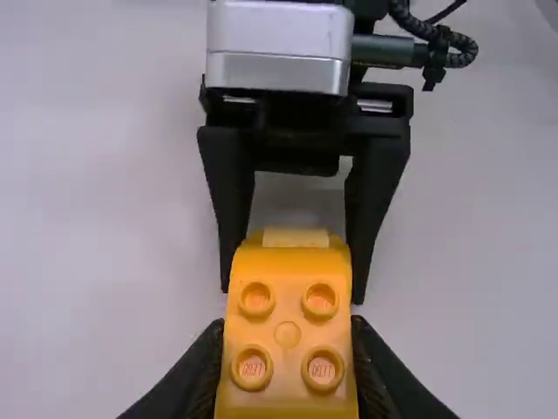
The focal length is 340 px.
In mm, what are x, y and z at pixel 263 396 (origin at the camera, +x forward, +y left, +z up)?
(74, 5, -40)

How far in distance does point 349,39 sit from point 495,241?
0.172 meters

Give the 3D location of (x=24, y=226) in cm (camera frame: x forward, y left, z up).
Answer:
(21.3, 16.5, -0.9)

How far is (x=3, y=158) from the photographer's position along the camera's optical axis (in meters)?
0.247

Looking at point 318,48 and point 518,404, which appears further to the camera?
point 518,404

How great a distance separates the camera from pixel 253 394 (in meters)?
0.074

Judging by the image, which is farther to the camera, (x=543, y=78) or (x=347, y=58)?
(x=543, y=78)

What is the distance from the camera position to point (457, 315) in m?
0.181

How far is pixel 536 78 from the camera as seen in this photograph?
0.989 feet

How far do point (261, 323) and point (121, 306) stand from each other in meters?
0.133

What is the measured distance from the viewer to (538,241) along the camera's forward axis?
0.678 ft

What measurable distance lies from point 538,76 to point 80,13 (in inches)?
18.37

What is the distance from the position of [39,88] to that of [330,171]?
0.907 ft

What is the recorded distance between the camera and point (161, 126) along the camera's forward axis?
265 millimetres

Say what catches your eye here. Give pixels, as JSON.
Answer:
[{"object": "dark braided cord", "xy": [423, 28]}]

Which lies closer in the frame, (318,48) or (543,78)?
(318,48)

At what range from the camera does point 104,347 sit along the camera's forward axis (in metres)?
0.171

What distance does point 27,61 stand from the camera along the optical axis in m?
0.317
